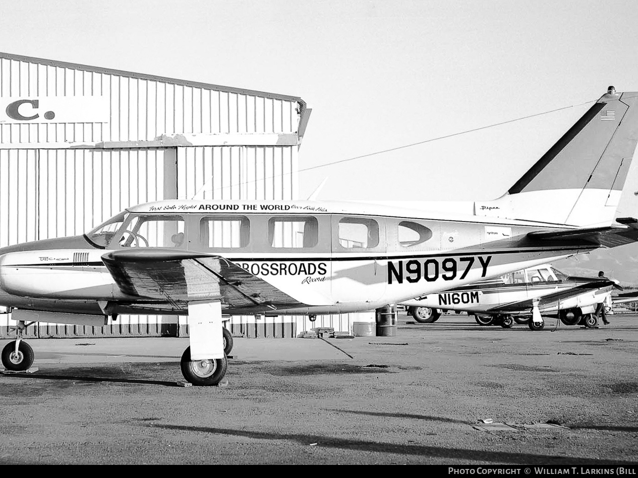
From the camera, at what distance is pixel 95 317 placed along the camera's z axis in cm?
1074

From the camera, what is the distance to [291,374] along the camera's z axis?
10258mm

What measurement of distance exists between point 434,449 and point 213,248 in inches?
232

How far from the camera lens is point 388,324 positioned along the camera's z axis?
2003 centimetres

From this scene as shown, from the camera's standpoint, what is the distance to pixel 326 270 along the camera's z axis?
34.6ft

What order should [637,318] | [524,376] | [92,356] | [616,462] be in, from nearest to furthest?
1. [616,462]
2. [524,376]
3. [92,356]
4. [637,318]

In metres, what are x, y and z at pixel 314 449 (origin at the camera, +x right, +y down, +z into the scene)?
(-0.04, 1.63, 5.25)

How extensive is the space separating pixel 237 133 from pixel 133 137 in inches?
113

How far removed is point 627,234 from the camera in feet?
33.1

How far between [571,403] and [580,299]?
18599mm

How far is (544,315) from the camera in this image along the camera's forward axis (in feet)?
103

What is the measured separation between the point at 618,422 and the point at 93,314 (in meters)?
7.67

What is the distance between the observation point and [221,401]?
304 inches

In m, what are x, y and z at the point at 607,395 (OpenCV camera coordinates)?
(3.46, 1.88, 8.23)

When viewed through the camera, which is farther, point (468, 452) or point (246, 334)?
point (246, 334)

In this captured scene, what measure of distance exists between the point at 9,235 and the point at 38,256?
377 inches

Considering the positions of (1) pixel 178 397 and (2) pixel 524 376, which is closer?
(1) pixel 178 397

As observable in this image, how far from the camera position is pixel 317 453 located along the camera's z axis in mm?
5131

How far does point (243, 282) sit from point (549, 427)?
14.3 ft

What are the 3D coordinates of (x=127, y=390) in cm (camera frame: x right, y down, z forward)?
(-243, 193, 856)

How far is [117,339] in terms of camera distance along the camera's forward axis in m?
18.3

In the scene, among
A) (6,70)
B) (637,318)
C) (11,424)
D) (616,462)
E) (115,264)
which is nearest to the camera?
(616,462)

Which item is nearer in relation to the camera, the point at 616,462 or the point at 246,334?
the point at 616,462
